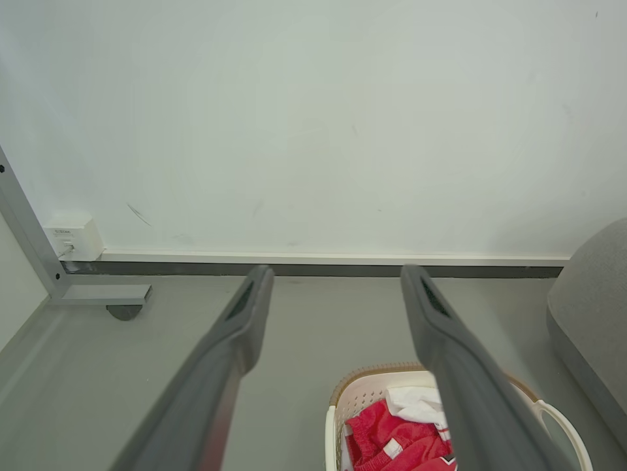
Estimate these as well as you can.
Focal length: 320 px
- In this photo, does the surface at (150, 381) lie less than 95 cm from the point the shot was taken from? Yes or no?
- yes
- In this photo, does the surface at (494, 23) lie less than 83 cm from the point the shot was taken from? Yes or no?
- yes
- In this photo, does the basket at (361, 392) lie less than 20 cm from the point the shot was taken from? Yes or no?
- no
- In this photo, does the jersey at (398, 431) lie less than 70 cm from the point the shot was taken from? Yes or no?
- yes
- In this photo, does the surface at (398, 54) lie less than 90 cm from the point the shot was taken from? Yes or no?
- yes
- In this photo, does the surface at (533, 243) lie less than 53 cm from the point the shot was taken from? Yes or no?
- no
